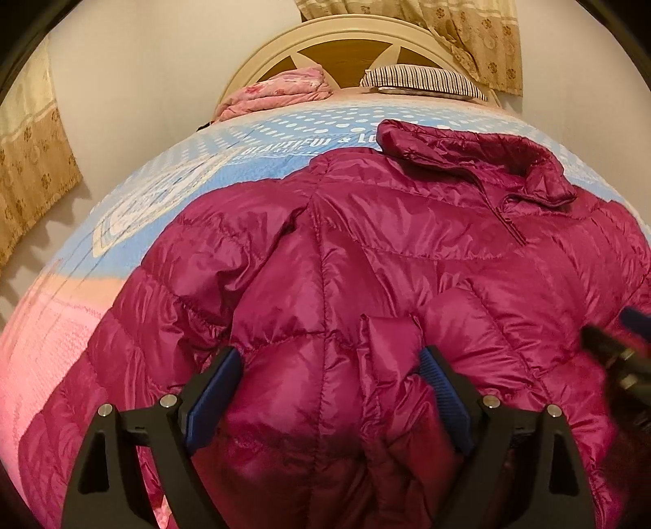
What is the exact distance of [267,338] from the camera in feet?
0.344

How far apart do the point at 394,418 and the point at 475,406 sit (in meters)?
0.031

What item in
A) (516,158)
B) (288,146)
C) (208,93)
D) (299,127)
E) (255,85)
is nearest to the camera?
(516,158)

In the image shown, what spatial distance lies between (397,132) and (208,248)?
193mm

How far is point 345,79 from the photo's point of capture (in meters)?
1.160

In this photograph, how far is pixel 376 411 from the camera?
0.083 meters

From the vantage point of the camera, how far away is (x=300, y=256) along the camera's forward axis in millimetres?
120

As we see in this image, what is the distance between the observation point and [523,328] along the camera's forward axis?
9.0 centimetres

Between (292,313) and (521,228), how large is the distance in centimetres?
18.7

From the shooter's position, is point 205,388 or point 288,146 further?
point 288,146

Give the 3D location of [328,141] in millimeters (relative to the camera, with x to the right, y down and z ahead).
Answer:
(1, -240, 387)

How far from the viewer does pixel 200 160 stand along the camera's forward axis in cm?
46.0

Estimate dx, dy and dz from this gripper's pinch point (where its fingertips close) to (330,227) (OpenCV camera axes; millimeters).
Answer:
(2, -64, 6)

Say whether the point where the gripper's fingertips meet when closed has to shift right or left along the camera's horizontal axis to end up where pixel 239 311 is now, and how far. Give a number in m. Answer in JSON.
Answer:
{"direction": "left", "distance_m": 0.044}

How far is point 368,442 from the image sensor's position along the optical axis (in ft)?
0.257

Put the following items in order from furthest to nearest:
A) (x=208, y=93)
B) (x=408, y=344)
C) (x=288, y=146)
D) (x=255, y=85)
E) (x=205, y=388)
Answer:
(x=208, y=93) > (x=255, y=85) > (x=288, y=146) > (x=408, y=344) > (x=205, y=388)

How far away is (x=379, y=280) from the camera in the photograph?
0.409ft

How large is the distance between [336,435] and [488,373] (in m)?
0.065

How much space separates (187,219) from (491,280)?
0.687 ft

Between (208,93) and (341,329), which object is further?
(208,93)

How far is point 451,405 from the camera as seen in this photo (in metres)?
0.071

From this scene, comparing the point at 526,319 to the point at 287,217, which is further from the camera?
the point at 287,217

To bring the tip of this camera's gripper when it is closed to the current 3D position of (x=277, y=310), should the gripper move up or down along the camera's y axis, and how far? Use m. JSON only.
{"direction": "up", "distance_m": 0.022}

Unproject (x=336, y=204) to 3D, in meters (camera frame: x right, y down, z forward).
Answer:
(0.005, -0.046, 0.149)

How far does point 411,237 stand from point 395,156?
0.098 m

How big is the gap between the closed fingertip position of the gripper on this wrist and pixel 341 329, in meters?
0.035

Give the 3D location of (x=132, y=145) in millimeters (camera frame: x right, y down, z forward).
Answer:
(-1379, -956, 1165)
